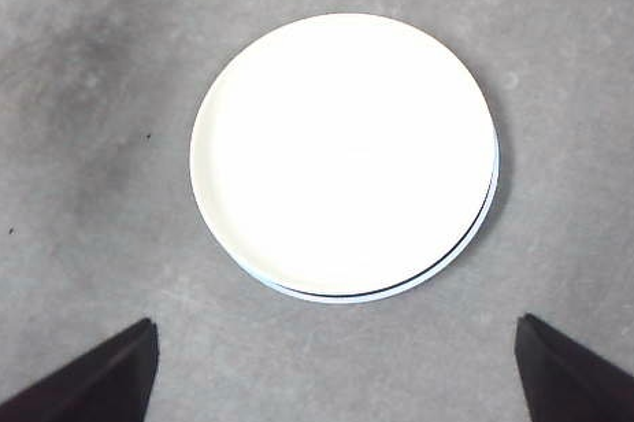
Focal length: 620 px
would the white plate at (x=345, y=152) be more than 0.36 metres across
no
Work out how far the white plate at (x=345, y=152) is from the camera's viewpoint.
Its depth is about 0.443 metres.
